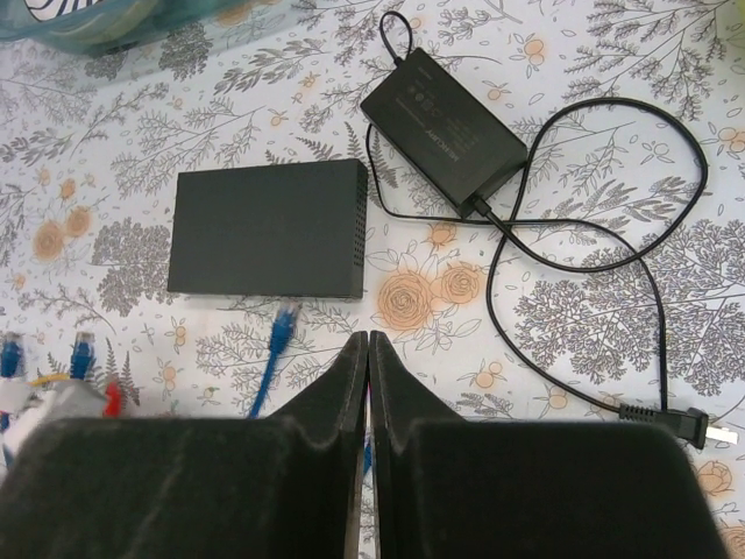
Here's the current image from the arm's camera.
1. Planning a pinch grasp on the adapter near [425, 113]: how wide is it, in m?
Somewhere near 0.058 m.
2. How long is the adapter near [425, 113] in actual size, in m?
around 0.108 m
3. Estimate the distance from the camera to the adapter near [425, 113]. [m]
Estimated at 0.304 m.
